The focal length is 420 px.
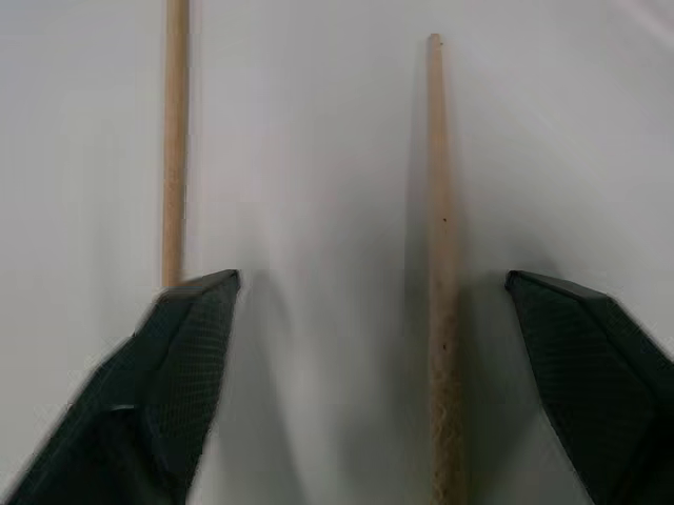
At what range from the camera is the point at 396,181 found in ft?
0.36

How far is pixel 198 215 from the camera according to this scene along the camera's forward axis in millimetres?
114

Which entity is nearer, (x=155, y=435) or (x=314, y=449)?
(x=155, y=435)

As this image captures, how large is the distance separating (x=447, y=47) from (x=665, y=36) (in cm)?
6.0

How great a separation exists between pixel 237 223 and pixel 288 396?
4.7cm

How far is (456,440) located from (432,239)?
0.04 meters

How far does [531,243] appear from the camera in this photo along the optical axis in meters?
0.10

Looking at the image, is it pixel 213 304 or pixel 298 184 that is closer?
pixel 213 304

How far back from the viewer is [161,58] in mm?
128

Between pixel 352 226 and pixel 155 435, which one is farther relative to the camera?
pixel 352 226

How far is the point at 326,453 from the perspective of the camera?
9.3 cm

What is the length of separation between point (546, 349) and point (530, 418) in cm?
1.6

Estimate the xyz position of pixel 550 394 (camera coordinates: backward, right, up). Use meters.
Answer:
(-0.081, 0.042, -0.027)

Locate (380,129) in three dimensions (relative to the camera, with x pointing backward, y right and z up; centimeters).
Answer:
(-11.5, 1.3, 3.5)

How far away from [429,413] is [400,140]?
70 millimetres

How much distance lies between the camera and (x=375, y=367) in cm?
9.7

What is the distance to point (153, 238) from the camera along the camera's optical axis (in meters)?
0.11

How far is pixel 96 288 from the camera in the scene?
0.11 metres

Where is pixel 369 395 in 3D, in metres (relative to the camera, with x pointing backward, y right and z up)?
(-0.095, 0.008, -0.032)

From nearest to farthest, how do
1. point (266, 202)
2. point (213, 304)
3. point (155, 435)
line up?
point (155, 435)
point (213, 304)
point (266, 202)

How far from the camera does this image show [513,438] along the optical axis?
0.09 meters

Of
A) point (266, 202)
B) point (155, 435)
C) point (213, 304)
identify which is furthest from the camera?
point (266, 202)
